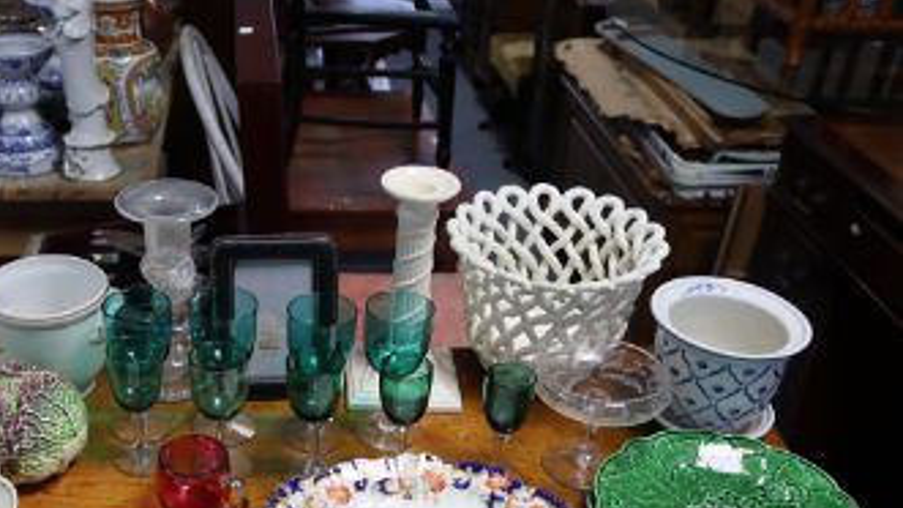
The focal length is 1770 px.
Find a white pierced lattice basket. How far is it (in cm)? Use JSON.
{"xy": [549, 269], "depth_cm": 176.4}
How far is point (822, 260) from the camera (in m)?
2.222
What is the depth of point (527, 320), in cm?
161.1
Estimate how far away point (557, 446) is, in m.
1.633
